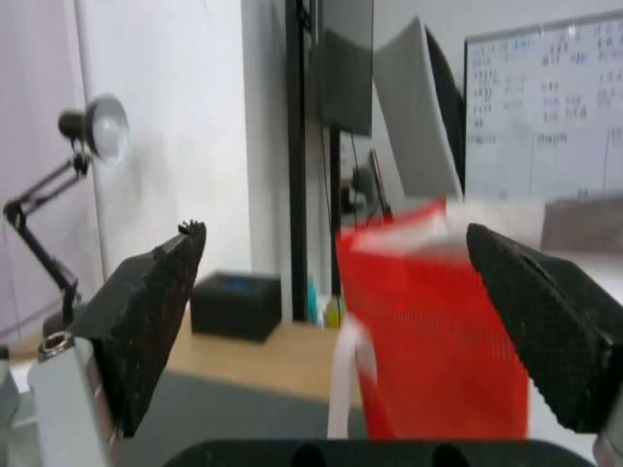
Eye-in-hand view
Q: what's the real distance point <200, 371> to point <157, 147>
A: 21 in.
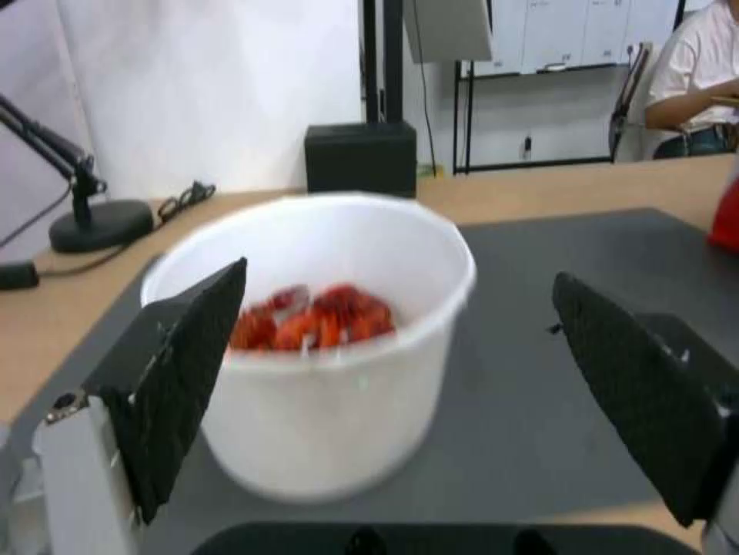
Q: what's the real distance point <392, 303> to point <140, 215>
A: 19 in.
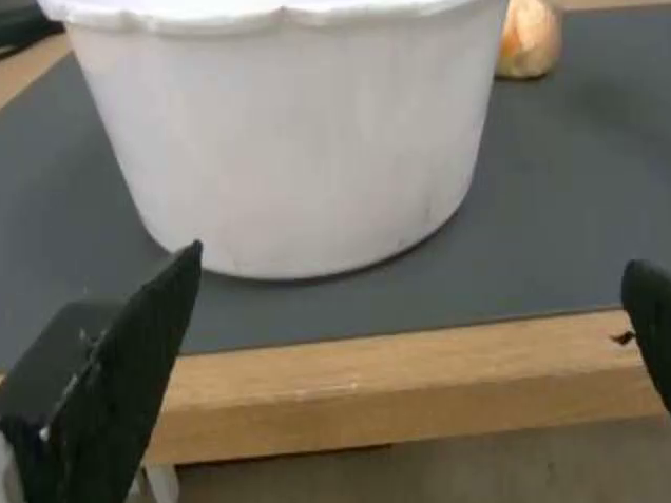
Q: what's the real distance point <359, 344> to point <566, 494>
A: 39 in.
